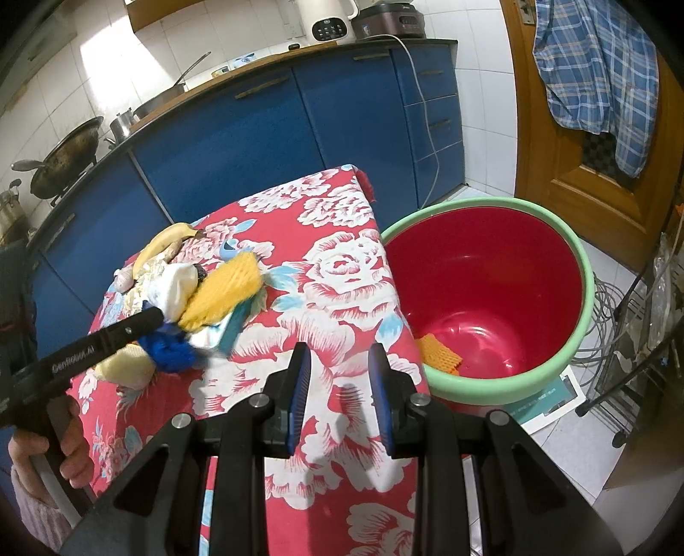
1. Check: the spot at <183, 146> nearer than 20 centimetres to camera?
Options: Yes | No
No
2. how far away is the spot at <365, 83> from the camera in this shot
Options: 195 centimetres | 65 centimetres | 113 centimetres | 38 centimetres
65 centimetres
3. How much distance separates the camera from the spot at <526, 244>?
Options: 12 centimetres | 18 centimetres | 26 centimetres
26 centimetres
